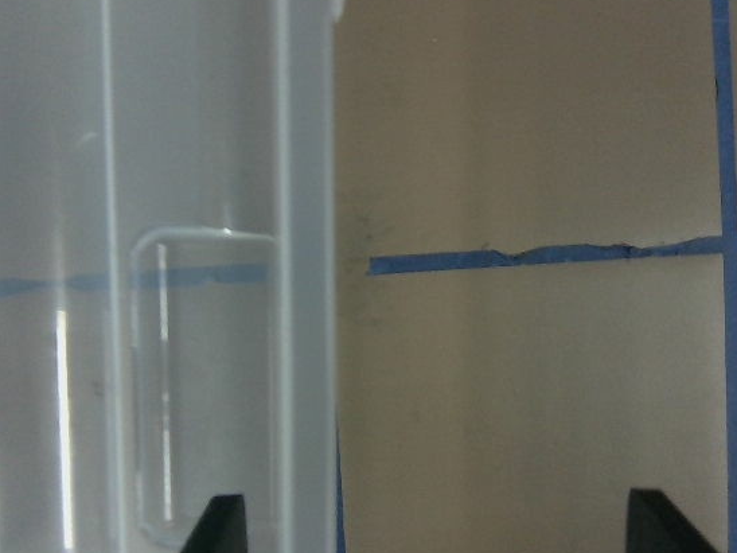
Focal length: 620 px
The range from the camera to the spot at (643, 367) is 14 inches.
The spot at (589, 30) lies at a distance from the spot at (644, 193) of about 4 inches.
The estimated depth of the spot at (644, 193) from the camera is 14 inches.
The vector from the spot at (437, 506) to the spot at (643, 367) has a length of 6 inches.
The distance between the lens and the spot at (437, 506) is 14 inches.
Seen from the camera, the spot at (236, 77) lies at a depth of 14 inches.
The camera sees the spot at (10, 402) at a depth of 14 inches.
